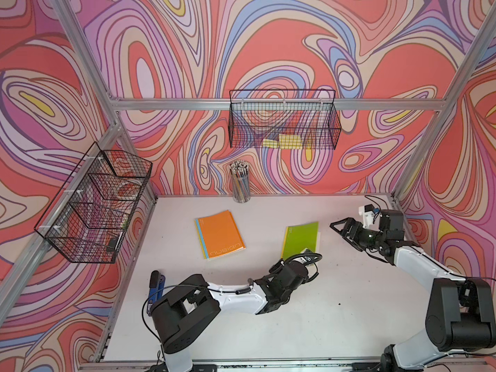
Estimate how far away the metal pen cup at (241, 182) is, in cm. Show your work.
Endpoints: (239, 160), (243, 204)
Actual size ≈ 20.2 cm
Apparent size = √((243 - 239)² + (204 - 160)²) = 44 px
Focal length ≈ 260 px
Distance = focal length · actual size / apparent size = 260 · 20.2 / 44 = 119.4 cm
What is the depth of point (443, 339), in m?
0.461
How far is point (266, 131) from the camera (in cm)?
101.9
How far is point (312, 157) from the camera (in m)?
1.117
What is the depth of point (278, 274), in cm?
68.8
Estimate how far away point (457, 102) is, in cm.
88.4
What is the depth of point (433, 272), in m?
0.528
